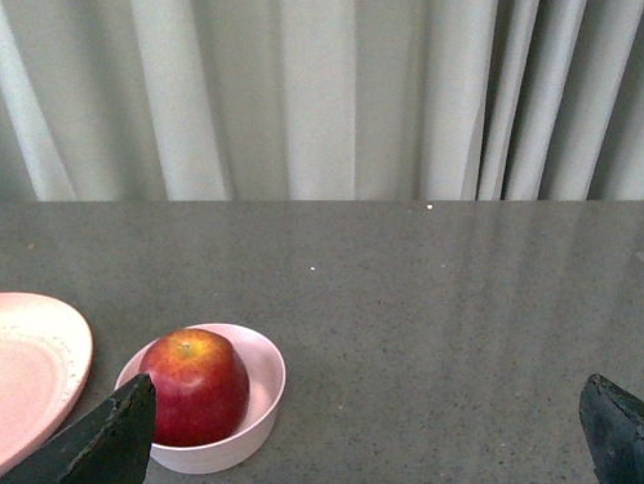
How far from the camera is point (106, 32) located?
25.31 inches

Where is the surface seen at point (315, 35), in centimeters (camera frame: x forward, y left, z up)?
(61.0, 0.7, 23.9)

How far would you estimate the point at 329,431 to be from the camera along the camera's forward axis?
0.374m

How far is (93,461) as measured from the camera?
7.5cm

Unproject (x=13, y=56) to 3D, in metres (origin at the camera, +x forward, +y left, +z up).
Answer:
(0.617, 0.364, 0.219)

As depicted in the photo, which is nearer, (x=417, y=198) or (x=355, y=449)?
(x=355, y=449)

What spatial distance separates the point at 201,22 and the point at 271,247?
27.8 cm

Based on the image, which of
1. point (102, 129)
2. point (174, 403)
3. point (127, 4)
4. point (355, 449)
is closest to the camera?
point (174, 403)

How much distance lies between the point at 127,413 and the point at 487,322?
1.461 feet

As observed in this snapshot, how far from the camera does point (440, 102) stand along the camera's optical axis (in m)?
0.639

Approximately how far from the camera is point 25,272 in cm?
57.2

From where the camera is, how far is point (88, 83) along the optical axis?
0.664m

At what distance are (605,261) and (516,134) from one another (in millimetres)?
194

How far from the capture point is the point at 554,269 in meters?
0.563

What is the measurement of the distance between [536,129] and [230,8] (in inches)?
15.64

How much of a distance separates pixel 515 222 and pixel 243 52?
40.6cm

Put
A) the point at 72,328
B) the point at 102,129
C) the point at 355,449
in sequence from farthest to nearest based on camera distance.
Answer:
the point at 102,129 → the point at 72,328 → the point at 355,449

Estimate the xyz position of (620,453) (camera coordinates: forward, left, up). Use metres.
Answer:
(0.085, -0.051, -0.036)

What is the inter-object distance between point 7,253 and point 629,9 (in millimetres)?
755

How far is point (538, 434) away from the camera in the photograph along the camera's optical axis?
1.213 feet

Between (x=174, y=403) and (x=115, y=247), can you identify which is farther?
(x=115, y=247)

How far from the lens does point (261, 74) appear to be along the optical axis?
66.1 cm

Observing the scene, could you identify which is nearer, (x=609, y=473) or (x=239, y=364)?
(x=609, y=473)
